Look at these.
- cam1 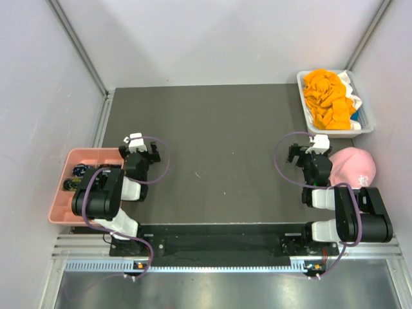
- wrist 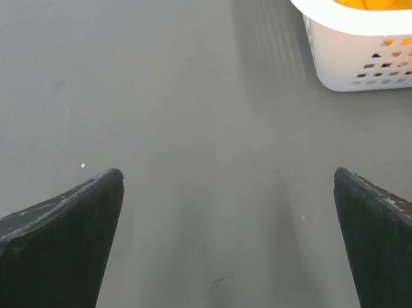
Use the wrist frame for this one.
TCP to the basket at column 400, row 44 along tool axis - 7.8 cm
